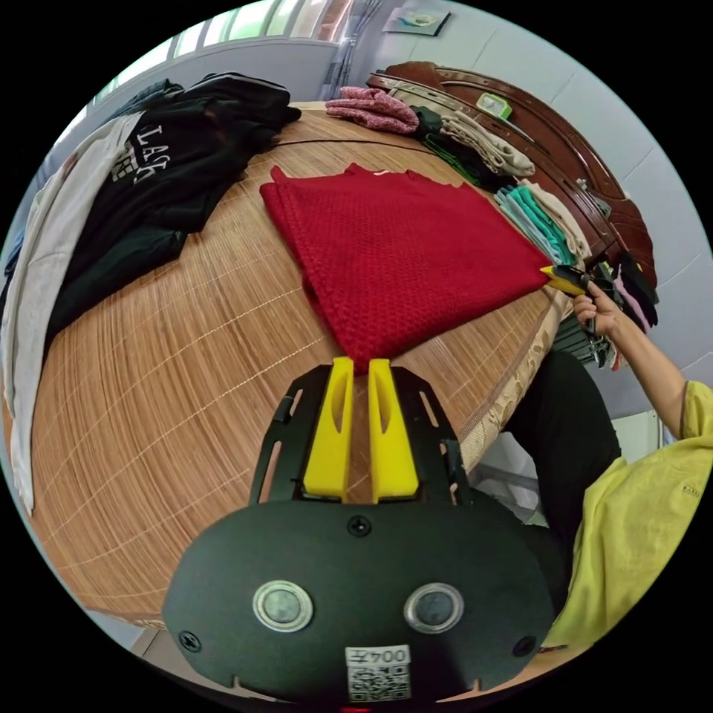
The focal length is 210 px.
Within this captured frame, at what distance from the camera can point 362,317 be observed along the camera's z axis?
0.239 metres

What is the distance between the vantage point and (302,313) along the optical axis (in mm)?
265

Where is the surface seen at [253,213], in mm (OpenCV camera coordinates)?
(-201, -284, 305)

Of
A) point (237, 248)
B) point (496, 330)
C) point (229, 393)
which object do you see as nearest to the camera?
point (229, 393)

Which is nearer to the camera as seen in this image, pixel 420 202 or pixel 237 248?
pixel 237 248

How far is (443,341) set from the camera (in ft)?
0.995

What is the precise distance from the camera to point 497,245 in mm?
405

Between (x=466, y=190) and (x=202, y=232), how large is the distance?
0.773 m

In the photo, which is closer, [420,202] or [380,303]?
[380,303]

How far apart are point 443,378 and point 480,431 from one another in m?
0.104

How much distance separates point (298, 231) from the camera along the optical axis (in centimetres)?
27.0

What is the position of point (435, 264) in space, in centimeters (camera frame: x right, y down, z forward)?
(12.3, -16.2, 30.5)

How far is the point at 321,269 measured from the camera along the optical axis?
252mm

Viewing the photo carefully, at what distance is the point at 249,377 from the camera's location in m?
0.222

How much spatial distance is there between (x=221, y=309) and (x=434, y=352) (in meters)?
0.303

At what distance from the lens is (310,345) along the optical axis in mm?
253

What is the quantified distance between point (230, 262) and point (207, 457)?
272 millimetres

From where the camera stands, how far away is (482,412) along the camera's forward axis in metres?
0.285

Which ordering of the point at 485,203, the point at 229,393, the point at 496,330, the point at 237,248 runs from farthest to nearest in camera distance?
the point at 485,203 > the point at 496,330 > the point at 237,248 > the point at 229,393

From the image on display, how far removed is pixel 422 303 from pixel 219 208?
433 millimetres

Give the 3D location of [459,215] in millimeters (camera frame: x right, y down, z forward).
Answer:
(249, -372, 409)

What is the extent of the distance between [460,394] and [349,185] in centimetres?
46.2
